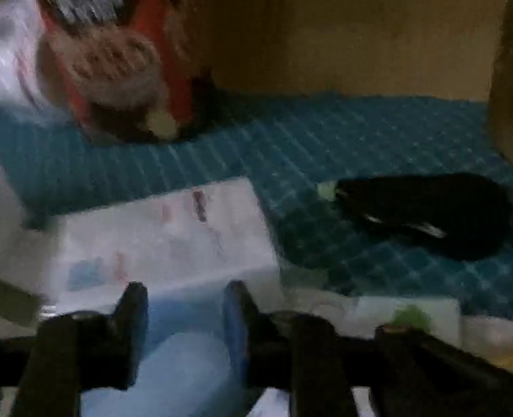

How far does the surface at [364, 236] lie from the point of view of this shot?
Approx. 0.224 m.

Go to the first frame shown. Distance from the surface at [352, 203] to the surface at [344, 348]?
Approx. 0.145 m.

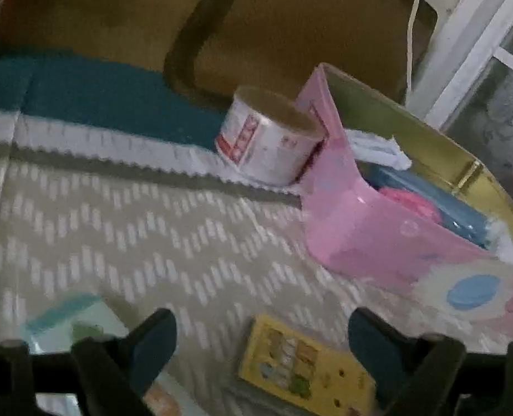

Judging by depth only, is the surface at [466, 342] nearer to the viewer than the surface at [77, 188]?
No.

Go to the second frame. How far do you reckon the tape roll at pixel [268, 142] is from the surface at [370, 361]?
Approx. 0.227 m.

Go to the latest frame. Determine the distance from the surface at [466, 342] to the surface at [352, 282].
Approx. 0.120 m.

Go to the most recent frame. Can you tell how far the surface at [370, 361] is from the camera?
Approx. 0.118 m.

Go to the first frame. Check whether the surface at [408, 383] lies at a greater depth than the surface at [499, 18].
No.

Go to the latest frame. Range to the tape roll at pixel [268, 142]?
Approx. 0.321 m.

